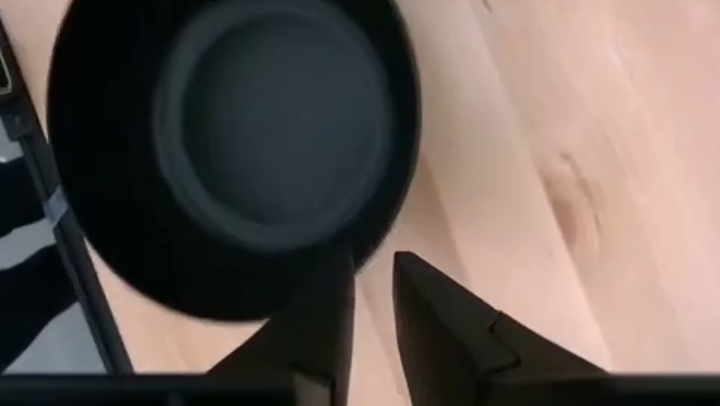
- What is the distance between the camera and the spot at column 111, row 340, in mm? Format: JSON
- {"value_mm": 274}
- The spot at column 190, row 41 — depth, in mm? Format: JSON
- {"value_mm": 230}
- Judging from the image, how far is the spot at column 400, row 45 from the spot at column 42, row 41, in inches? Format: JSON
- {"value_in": 8.6}
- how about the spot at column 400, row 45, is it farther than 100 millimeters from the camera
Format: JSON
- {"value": true}
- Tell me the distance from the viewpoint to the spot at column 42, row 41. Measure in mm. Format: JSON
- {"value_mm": 261}
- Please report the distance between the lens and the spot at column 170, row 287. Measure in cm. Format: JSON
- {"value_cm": 20.4}
